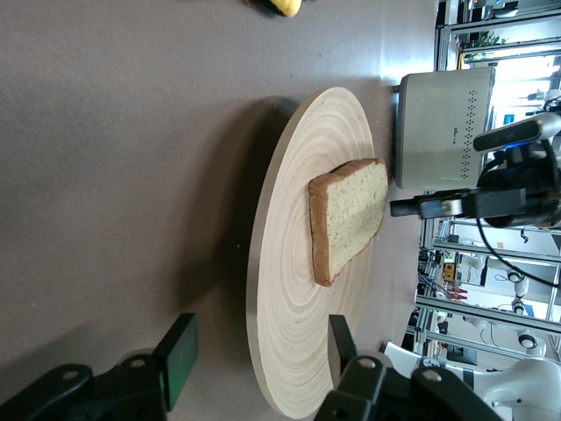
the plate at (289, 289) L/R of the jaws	right
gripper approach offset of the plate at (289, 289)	13 cm
